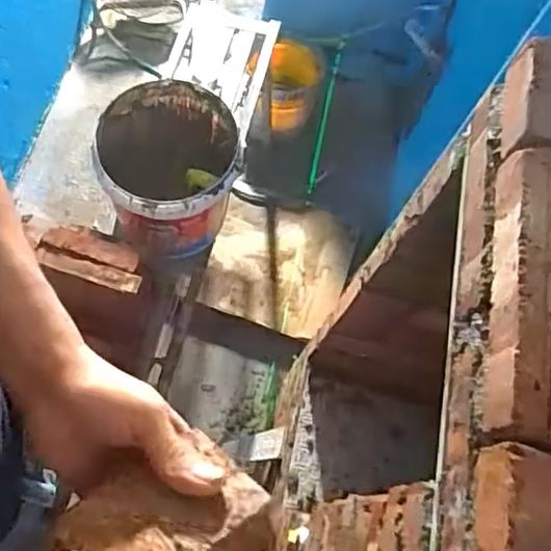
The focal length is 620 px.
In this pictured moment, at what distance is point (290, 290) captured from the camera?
7.309ft

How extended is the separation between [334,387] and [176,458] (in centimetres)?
105.6

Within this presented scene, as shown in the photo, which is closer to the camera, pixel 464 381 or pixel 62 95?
pixel 464 381

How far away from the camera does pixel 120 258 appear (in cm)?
118.2

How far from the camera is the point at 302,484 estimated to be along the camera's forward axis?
4.402 ft

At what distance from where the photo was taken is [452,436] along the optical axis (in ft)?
1.693

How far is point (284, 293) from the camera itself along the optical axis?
2226 millimetres

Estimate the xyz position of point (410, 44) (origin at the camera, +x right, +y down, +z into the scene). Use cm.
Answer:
(50.0, -89.2, 242.7)

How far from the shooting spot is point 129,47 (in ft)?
8.629

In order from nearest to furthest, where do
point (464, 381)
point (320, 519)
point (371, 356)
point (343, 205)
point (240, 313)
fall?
point (464, 381) < point (320, 519) < point (371, 356) < point (240, 313) < point (343, 205)

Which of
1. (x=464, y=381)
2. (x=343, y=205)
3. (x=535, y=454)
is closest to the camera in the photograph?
(x=535, y=454)

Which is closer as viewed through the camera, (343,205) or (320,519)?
(320,519)

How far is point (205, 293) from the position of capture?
2.215 meters

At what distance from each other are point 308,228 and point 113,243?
1.263 meters

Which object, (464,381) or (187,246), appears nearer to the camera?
(464,381)

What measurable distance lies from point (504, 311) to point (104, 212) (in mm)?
2184

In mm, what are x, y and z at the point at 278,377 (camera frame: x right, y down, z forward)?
(-7, 343, 2208)

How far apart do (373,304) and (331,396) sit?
339 mm

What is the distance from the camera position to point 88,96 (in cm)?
257.8

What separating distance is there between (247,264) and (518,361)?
181.3 cm

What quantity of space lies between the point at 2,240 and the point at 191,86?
1.040 meters

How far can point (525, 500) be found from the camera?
1.340 feet

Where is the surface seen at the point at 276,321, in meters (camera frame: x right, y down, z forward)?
(-0.013, 0.155, 2.231)
